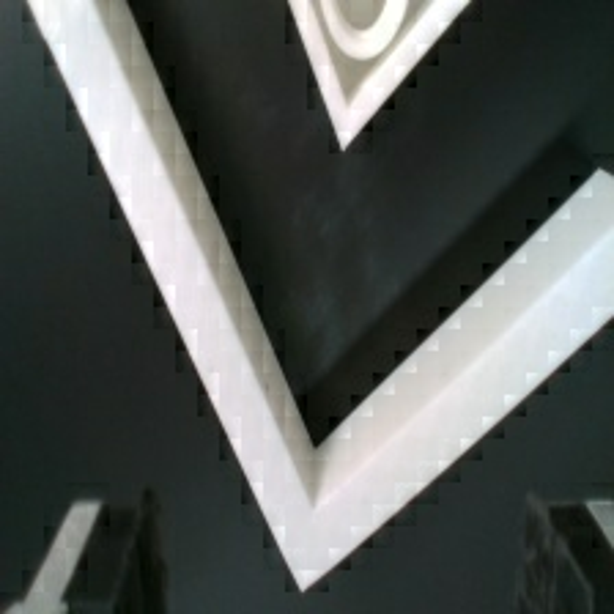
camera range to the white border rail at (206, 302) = 17.8 cm
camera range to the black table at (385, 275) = 20.4 cm
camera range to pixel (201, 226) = 18.0 cm
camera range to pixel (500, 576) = 23.6 cm
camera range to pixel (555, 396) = 21.5 cm
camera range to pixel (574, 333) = 17.6 cm
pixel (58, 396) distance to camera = 22.1 cm
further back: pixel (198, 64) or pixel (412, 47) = pixel (198, 64)
